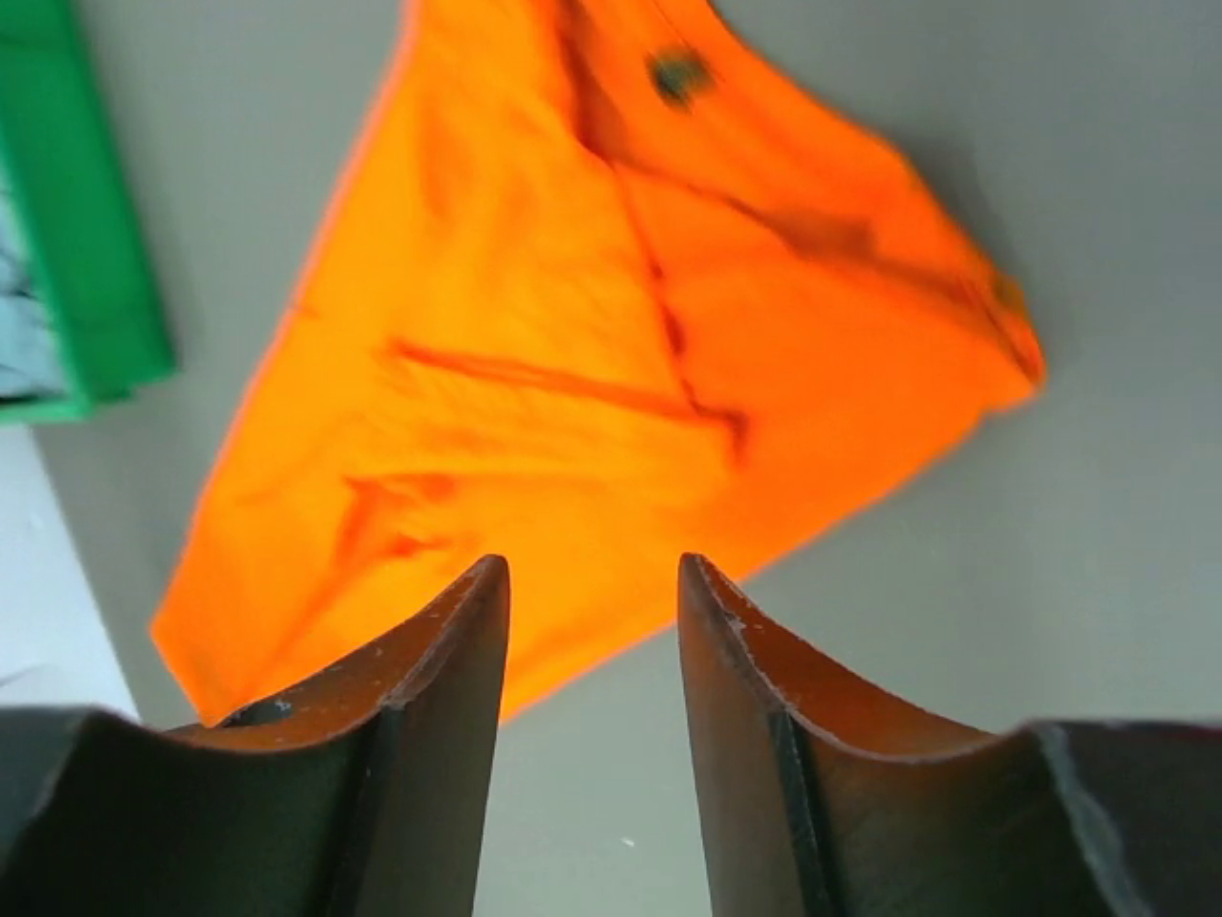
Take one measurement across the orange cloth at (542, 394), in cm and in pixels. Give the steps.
True size ≈ 21.8 cm
Opposite edges: (373, 112), (673, 612)
Apparent size = √((673 - 373)² + (612 - 112)²) = 583 px
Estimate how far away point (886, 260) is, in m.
0.19
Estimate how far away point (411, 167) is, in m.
0.27
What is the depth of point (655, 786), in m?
0.31
